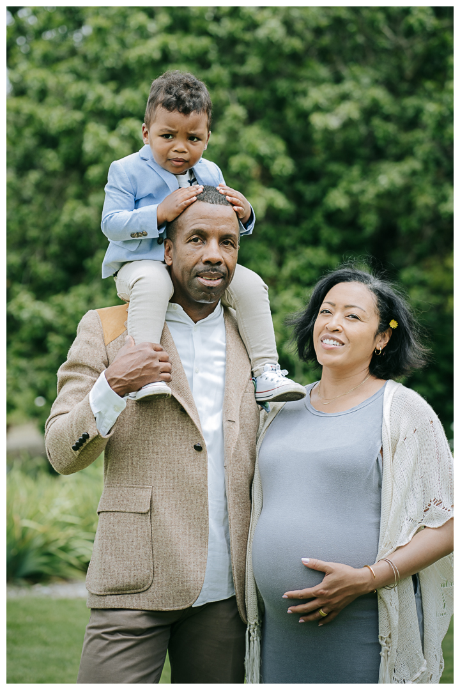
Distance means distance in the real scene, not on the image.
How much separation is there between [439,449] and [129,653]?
4.72 ft

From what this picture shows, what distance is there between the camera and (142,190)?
2.78 m

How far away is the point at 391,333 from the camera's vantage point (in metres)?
2.96

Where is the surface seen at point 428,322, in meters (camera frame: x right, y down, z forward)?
(3.19, -0.36, 10.12)

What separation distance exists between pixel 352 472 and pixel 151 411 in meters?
0.85

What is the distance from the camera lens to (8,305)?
10.0 m

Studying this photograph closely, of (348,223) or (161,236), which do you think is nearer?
(161,236)

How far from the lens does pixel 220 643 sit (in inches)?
101

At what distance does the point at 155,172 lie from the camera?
110 inches

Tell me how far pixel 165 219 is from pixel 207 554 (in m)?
1.37

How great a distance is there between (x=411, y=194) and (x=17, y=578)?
7474 millimetres

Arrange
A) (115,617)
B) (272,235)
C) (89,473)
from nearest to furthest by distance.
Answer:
(115,617) → (89,473) → (272,235)

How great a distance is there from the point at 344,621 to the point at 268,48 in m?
9.10

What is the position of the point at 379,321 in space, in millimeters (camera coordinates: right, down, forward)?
(684, -110, 2887)

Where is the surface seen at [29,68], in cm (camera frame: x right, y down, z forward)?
(-321, -443, 1009)

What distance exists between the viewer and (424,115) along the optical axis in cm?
918

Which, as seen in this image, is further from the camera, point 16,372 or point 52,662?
point 16,372

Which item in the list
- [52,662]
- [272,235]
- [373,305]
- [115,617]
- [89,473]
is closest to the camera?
[115,617]

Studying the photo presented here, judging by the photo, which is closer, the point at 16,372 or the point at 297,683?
the point at 297,683

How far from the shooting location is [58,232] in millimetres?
10086

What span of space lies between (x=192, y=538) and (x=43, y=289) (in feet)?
29.9

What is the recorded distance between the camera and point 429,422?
2564 mm

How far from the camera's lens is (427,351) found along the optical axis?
121 inches
